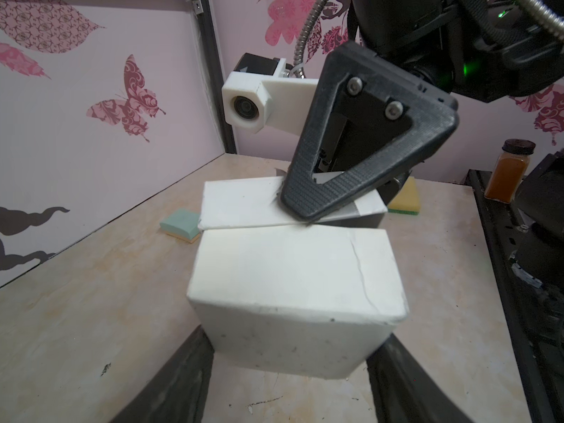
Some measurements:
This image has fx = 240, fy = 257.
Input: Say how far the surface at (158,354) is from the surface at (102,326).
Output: 101 mm.
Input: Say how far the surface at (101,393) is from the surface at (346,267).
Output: 330 mm.
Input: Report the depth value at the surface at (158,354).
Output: 294 mm.
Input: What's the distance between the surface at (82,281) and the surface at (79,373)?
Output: 162 mm.
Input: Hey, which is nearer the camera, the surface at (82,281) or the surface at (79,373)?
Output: The surface at (79,373).
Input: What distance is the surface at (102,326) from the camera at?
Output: 330 mm.
